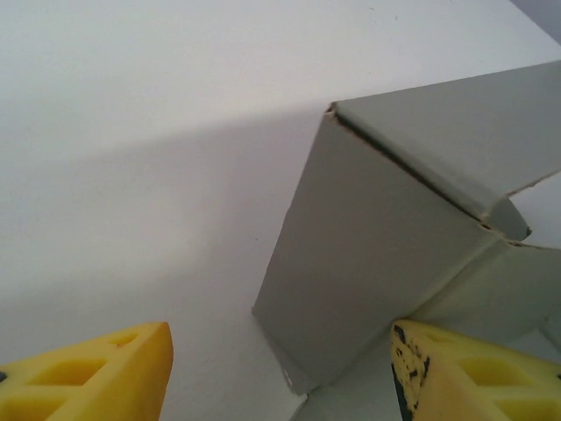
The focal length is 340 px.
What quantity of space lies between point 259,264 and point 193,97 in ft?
0.353

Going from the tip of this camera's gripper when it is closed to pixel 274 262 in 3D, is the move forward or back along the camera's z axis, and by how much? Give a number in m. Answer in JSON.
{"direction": "forward", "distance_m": 0.025}

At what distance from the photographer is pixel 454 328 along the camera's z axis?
4.19 inches

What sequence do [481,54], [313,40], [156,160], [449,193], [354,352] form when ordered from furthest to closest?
[481,54], [313,40], [156,160], [354,352], [449,193]

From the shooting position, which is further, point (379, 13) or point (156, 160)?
point (379, 13)

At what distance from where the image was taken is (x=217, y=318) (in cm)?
14.4

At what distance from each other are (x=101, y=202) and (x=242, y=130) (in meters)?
0.087

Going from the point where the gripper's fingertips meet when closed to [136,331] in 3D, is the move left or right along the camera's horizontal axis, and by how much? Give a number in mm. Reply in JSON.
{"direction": "left", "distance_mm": 36}

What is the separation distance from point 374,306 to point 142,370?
59 mm

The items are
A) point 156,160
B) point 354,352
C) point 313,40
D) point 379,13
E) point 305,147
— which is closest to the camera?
point 354,352

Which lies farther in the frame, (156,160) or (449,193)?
(156,160)

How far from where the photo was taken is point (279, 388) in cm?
13.9

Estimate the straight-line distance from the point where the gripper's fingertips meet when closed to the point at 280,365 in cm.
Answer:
5.9

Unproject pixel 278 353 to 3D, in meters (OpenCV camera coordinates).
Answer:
(0.000, 0.060, 0.146)

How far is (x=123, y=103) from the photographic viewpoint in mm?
182

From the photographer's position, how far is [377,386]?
15.2 cm

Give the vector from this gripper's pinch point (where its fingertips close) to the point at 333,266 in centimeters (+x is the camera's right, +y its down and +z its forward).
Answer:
(1.4, -1.9, 0.3)

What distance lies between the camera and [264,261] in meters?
0.165

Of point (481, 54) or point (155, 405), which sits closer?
point (155, 405)

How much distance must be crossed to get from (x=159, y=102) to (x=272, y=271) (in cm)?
12.5

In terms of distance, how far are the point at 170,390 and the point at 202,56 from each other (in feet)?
0.630

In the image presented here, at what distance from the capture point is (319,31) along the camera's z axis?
285 millimetres

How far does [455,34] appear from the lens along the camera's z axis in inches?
14.82

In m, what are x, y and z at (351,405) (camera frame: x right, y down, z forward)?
(0.032, 0.083, 0.145)

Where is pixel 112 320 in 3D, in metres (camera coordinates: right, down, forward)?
(-0.063, 0.042, 0.131)

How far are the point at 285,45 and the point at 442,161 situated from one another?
0.741ft

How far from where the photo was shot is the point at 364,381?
0.497ft
